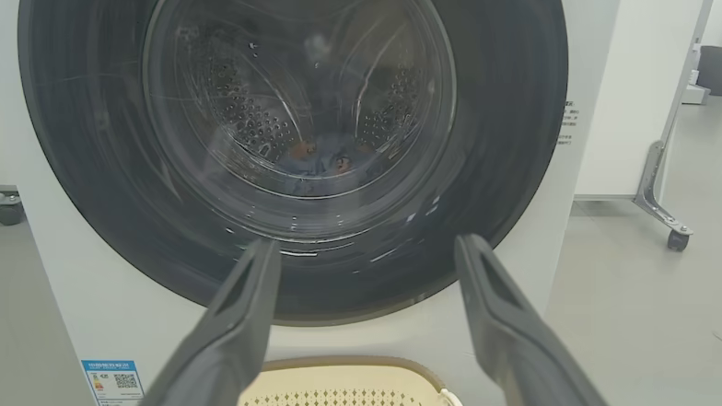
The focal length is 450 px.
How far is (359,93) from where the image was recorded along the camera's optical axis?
434 mm

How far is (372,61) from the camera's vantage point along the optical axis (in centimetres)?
41.9

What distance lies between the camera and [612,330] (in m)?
0.91

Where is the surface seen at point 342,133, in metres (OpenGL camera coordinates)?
(-0.018, 0.070, -0.452)

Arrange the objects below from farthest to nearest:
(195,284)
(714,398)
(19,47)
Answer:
(714,398)
(195,284)
(19,47)

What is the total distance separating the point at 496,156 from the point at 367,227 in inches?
5.62

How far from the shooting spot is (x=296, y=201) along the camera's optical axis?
1.535 feet

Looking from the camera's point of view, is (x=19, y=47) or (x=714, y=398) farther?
(x=714, y=398)

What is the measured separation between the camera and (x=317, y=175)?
0.47 m

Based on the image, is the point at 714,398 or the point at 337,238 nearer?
the point at 337,238

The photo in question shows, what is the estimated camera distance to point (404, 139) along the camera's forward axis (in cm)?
44.2

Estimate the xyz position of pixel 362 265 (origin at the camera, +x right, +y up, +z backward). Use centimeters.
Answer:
(0.3, -6.3, -44.8)

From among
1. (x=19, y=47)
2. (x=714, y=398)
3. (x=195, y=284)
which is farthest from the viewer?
(x=714, y=398)

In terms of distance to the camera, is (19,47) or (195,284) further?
(195,284)

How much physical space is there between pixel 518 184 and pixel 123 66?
14.25 inches

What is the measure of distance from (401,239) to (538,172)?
14.0 cm

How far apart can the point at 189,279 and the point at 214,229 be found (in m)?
0.05

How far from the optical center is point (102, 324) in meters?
0.50

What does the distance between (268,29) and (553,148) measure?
27.6 centimetres

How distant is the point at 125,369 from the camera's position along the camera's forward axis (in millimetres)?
527

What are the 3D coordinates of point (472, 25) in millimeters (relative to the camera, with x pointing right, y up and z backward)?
(93, 146, -368)

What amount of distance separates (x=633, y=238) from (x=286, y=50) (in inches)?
46.24

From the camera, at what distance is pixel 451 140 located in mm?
418
